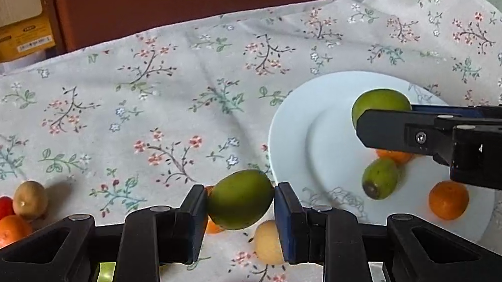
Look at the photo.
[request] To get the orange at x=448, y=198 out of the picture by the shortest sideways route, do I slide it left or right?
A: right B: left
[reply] A
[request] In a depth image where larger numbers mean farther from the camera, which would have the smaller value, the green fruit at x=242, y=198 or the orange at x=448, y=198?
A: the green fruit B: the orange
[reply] A
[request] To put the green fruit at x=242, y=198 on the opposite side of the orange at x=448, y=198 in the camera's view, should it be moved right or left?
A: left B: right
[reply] B
